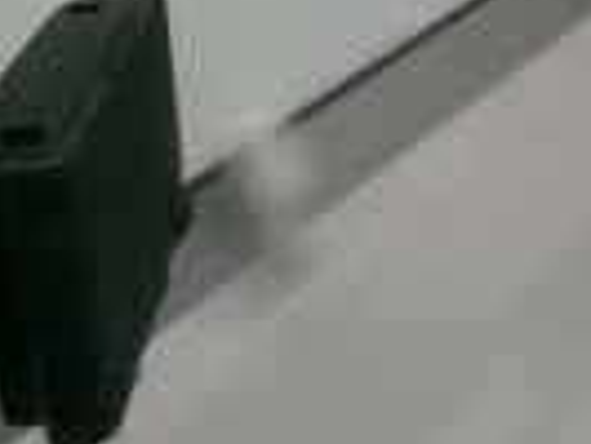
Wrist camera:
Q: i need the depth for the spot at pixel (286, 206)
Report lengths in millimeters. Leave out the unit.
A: 244
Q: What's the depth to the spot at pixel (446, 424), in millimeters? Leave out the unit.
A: 209
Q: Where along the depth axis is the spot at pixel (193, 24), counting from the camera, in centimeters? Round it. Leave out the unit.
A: 21
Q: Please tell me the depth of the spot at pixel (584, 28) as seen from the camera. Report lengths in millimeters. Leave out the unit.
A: 284
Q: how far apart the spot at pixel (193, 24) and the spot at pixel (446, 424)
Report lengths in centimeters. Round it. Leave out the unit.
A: 10
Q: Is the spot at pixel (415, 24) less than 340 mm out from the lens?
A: Yes.
